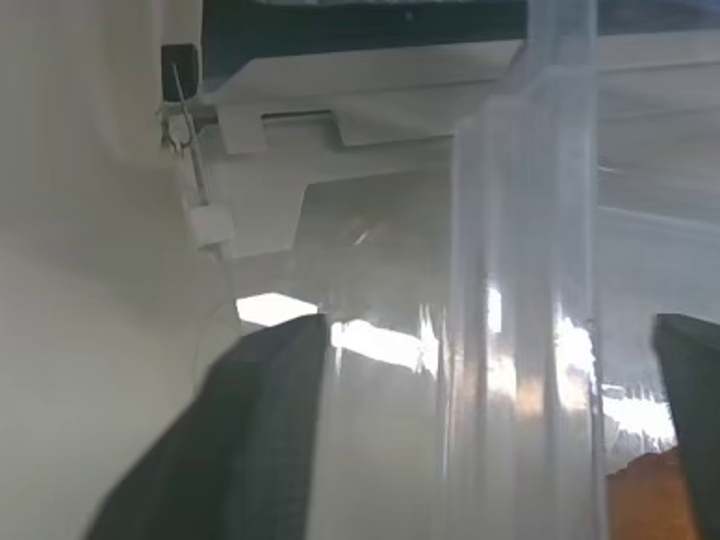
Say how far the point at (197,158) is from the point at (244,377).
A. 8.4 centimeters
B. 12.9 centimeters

A. 8.4 centimeters

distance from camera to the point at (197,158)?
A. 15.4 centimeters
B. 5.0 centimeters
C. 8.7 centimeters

A. 15.4 centimeters

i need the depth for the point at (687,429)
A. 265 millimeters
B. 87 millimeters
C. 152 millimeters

B. 87 millimeters

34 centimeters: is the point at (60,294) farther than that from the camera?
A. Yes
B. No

B. No

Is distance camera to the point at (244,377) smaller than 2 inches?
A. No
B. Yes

A. No

